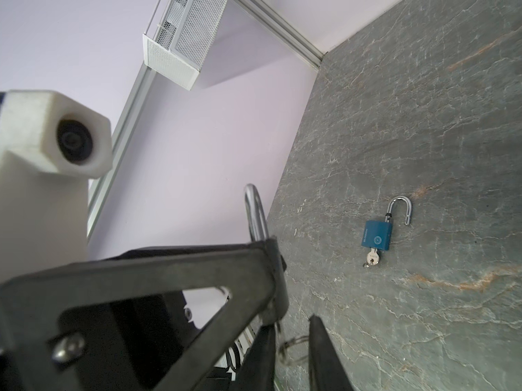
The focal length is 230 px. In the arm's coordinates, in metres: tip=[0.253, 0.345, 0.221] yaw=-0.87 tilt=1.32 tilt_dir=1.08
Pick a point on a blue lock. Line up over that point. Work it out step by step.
Blue lock: pixel (377, 232)
Going straight down, the gripper lands at: (288, 329)
Offset right in the image ≈ -0.070 m (measured in the arm's xy plane; from this camera angle, the point appears right of the landing spot)
Offset up in the image ≈ 0.137 m
Image right, in the arm's axes = (cos(yaw), sin(yaw)) = (cos(-0.87), sin(-0.87)) = (0.645, -0.764)
Image up, in the arm's axes = (-sin(yaw), cos(yaw)) = (0.764, 0.645)
Move = offset right × image right + offset up × image up = -0.070 × (0.645, -0.764) + 0.137 × (0.764, 0.645) = (0.060, 0.142) m
New position = tip + move = (0.253, 0.345) + (0.060, 0.142) = (0.313, 0.487) m
Length of the move = √(0.060² + 0.142²) = 0.154 m
Lined up before the move (within 0.02 m)? 0.154 ≥ 0.02, so no
